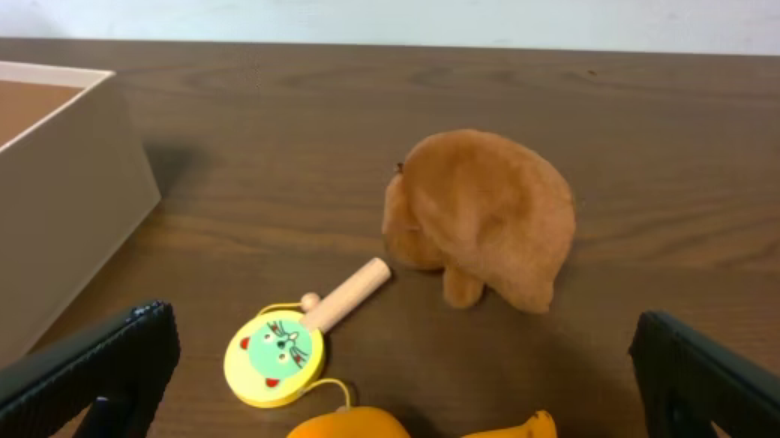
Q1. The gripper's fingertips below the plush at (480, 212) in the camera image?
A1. yes

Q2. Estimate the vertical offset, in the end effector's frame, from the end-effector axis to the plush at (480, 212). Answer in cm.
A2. down by 5.2 centimetres

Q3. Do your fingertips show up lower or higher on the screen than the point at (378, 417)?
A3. higher

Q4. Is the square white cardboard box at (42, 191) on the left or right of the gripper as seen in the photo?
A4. left

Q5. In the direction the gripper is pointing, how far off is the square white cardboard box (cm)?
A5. 15.0 centimetres

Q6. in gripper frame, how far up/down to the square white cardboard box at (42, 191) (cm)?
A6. down by 4.5 centimetres

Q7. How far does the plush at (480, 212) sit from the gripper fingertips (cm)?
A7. 15.6 centimetres

